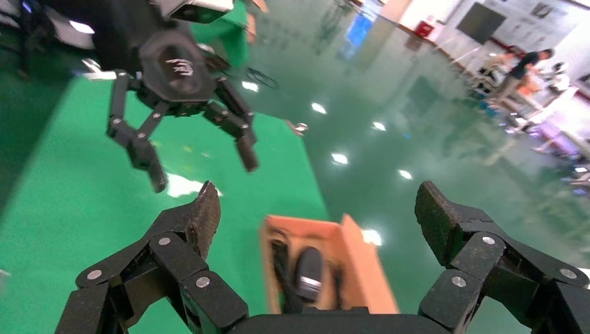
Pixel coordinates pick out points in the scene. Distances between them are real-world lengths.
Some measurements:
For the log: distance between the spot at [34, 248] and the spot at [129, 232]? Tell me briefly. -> My estimate is 114 mm.
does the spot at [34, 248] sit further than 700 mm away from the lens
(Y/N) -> N.
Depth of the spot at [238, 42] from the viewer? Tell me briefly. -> Maybe 1579 mm.
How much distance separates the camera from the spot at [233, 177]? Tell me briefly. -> 659 mm or so.
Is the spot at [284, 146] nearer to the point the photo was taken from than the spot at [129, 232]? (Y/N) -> N.
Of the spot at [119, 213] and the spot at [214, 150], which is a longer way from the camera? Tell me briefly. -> It's the spot at [214, 150].
